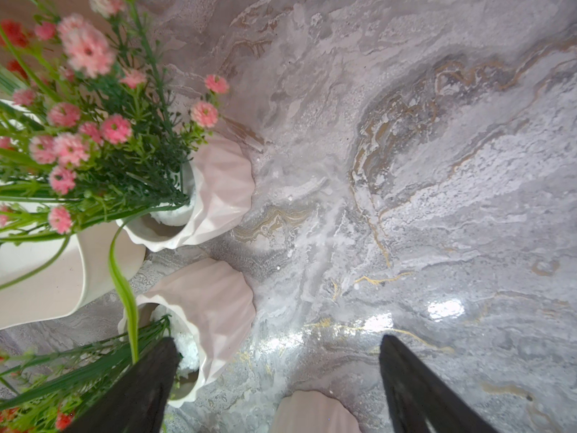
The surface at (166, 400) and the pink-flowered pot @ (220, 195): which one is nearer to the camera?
surface at (166, 400)

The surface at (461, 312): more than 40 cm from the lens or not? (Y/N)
N

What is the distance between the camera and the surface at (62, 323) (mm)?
339

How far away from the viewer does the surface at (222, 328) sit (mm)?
190

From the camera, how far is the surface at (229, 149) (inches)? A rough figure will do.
8

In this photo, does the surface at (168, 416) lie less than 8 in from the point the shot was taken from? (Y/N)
N

